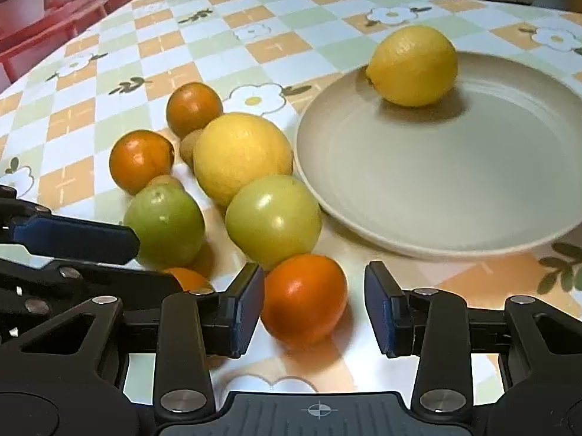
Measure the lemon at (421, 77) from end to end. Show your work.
Physical size ≈ 5.6 cm
Endpoints: (388, 35), (440, 100)
Size in the image = √((440 − 388)² + (100 − 35)²) = 83 px
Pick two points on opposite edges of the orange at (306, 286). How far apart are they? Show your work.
Physical size ≈ 4.1 cm
Endpoints: (301, 348), (309, 253)
Size in the image = √((309 − 301)² + (348 − 253)²) = 95 px
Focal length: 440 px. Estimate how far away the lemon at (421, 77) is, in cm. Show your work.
Distance = focal length × physical size ÷ size in the image = 440 × 5.6 ÷ 83 = 29.7 cm
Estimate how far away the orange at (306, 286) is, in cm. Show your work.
Distance = focal length × physical size ÷ size in the image = 440 × 4.1 ÷ 95 = 19.0 cm
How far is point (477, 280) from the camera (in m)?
0.20
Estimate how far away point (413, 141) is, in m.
0.28
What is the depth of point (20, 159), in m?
0.34
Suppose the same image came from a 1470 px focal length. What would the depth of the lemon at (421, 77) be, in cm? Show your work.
Distance = focal length × physical size ÷ size in the image = 1470 × 5.6 ÷ 83 = 99.2 cm
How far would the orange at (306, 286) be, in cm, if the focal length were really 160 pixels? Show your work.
Distance = focal length × physical size ÷ size in the image = 160 × 4.1 ÷ 95 = 6.9 cm
